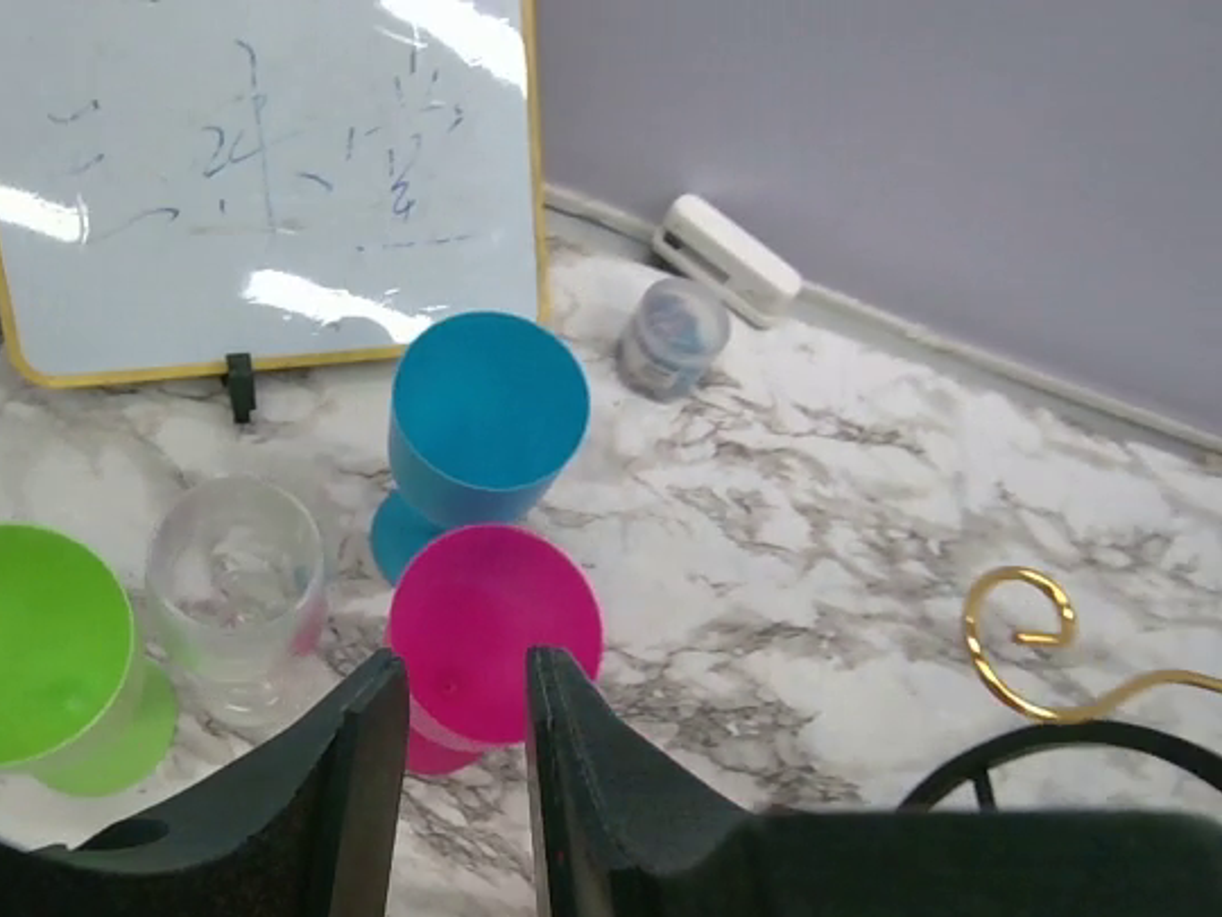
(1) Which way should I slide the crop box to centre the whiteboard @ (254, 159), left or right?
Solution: Left.
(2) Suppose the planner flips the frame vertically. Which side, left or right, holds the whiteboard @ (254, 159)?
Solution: Left.
